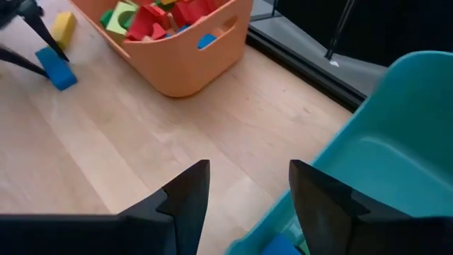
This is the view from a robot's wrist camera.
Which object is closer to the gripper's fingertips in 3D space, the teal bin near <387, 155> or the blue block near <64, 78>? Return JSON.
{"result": "teal bin"}

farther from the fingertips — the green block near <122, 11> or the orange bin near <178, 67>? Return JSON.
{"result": "green block"}

